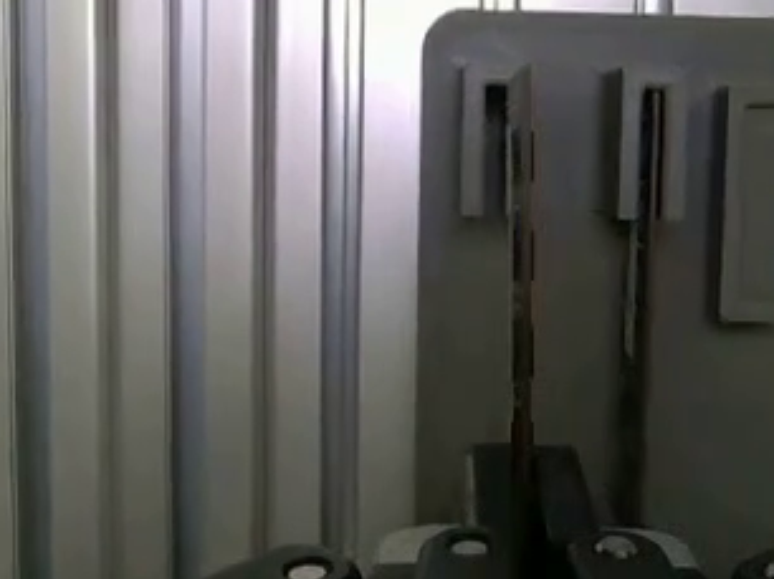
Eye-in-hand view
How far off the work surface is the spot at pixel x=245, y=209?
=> 0.0 centimeters
